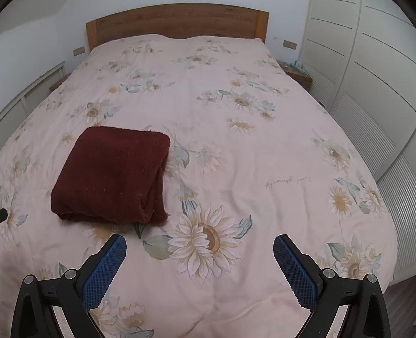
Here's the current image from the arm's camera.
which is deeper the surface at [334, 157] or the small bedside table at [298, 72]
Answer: The farther one is the small bedside table at [298, 72].
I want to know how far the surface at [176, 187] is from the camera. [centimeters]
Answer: Its depth is about 35.9 centimeters.
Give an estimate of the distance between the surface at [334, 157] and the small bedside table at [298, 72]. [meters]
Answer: 1.474 meters
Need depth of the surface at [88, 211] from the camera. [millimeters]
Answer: Somewhere near 249 millimeters.
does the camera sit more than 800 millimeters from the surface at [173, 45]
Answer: Yes
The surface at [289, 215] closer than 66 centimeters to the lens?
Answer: Yes
